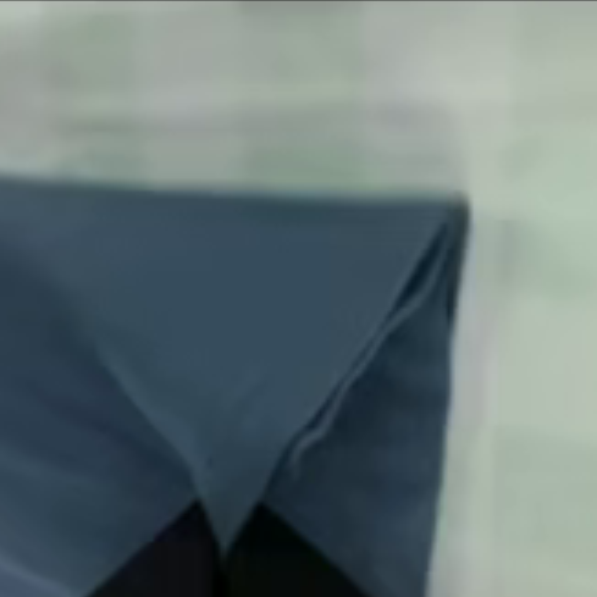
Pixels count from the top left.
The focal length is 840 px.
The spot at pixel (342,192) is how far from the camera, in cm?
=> 25.7 centimetres
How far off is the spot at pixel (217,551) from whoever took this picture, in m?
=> 0.166 metres
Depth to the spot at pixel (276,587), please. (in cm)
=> 14.0 centimetres
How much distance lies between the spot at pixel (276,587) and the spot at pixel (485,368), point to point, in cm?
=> 12.6 centimetres
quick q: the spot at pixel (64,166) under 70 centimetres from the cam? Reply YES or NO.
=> YES
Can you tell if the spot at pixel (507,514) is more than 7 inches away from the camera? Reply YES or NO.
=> YES
